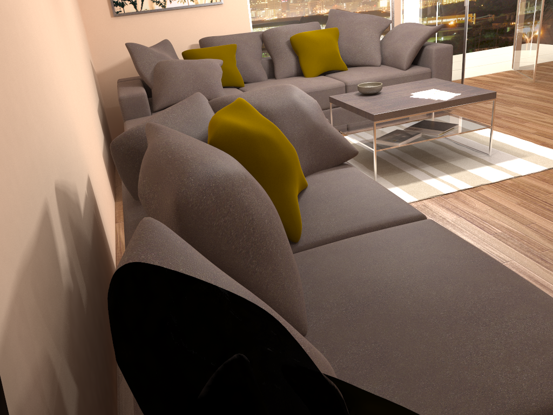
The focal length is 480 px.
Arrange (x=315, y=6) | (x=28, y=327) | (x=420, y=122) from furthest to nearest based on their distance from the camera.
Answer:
(x=315, y=6) > (x=420, y=122) > (x=28, y=327)

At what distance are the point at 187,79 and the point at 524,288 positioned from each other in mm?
3774

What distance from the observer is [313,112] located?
2.71m

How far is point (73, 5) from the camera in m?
4.46

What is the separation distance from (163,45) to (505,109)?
152 inches

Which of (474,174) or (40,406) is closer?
(40,406)

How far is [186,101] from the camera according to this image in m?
2.36

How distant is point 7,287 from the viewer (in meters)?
1.01

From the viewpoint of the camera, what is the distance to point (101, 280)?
7.64ft

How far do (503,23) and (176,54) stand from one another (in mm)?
7815

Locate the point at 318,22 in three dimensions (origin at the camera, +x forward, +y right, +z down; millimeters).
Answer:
(5792, 506, -2237)

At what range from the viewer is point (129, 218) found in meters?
1.86

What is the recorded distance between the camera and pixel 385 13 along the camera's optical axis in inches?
251

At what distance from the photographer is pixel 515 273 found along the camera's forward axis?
5.28 ft

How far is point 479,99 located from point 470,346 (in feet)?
10.1

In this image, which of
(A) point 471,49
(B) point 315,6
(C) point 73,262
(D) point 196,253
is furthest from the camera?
(A) point 471,49

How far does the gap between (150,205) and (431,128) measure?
3.26 m

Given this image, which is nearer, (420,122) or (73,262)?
(73,262)

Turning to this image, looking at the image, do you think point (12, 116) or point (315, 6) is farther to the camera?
point (315, 6)

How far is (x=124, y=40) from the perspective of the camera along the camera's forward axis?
18.1 feet

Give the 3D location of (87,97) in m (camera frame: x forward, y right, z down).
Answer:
(3.78, -1.49, -0.87)

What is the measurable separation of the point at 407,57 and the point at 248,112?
3.54m

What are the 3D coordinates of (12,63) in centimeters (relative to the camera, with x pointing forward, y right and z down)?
(150, -83, -45)
